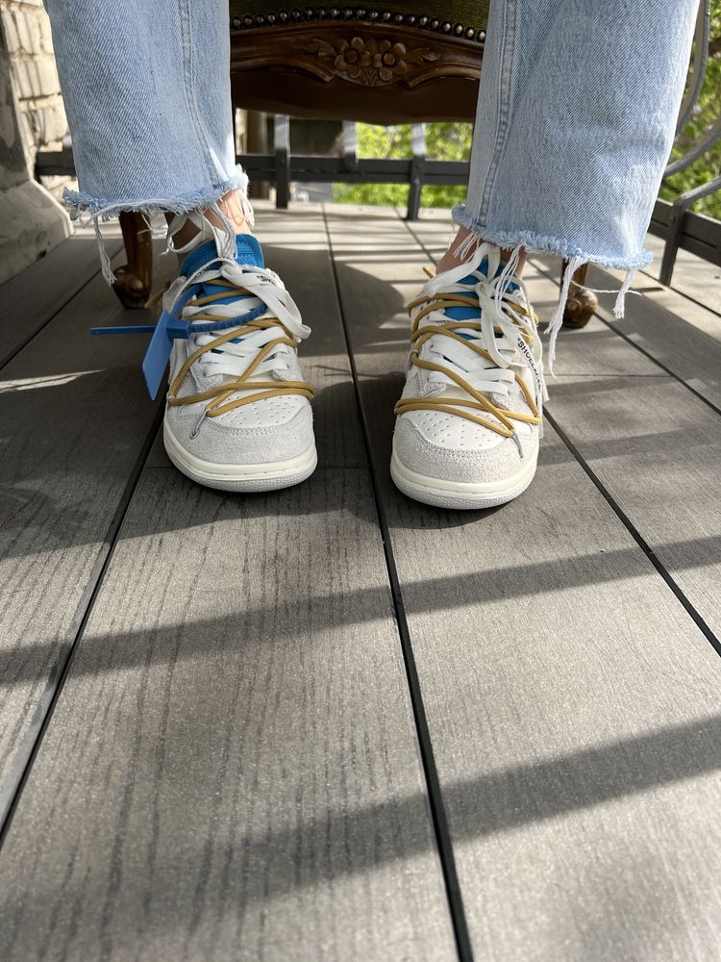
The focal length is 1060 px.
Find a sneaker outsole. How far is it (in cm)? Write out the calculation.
Location: (239, 472)
Edges: (170, 459), (309, 476)
Apparent span = √((309 - 170)² + (476 - 459)²) = 140 px
Real span ≈ 10.2 cm
Depth = focal length · real span / apparent span = 1060 · 10.2 / 140 = 77.2 cm
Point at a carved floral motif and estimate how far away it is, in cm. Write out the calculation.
Location: (370, 59)
Edges: (304, 49), (436, 59)
Apparent span = √((436 - 304)² + (59 - 49)²) = 132 px
Real span ≈ 14.7 cm
Depth = focal length · real span / apparent span = 1060 · 14.7 / 132 = 118.0 cm
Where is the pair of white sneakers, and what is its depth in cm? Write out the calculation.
Location: (273, 396)
Edges: (172, 367), (541, 396)
Apparent span = √((541 - 172)² + (396 - 367)²) = 370 px
Real span ≈ 28.7 cm
Depth = focal length · real span / apparent span = 1060 · 28.7 / 370 = 82.2 cm
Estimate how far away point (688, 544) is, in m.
0.752
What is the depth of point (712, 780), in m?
0.579
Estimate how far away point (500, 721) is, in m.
0.603
